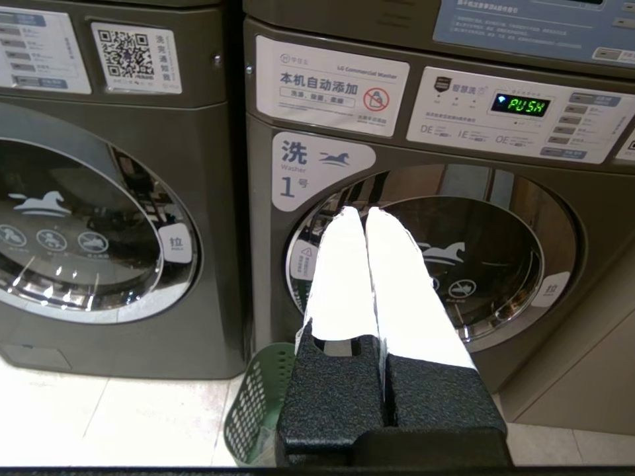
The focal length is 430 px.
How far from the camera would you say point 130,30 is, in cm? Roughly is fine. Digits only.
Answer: 54
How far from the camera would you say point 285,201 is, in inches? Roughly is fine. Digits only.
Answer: 27
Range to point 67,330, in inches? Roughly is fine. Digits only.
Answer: 40
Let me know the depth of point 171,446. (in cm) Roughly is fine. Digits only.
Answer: 112
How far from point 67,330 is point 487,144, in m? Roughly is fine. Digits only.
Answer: 0.98
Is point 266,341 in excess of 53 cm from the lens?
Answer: Yes.
